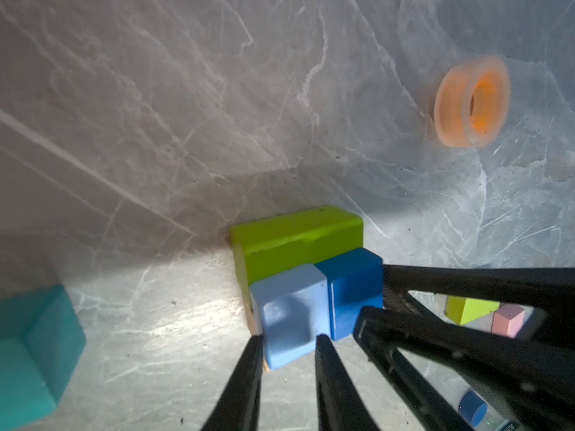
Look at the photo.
Depth of the light blue cube at (290,317) from the viewer in inches? A rough figure will do. 4 inches
How far from the camera would you say point (65,125) is in inches? A rough figure will do. 4 inches
From where this photo was taken, how far away is point (101,235) in inches? A rough figure will do. 4 inches
Which object has the greater depth, point (378,29) or point (246,84)? Point (378,29)
More than 3 inches between the camera and point (310,181)? Yes
Looking from the camera, how much further away is point (567,14) than point (43,303) in inches? A rough figure will do. 4 inches
Measure the straight-line distance from the light blue cube at (290,317) to point (567,14). Answer in inches. A rough figure will do. 13 inches
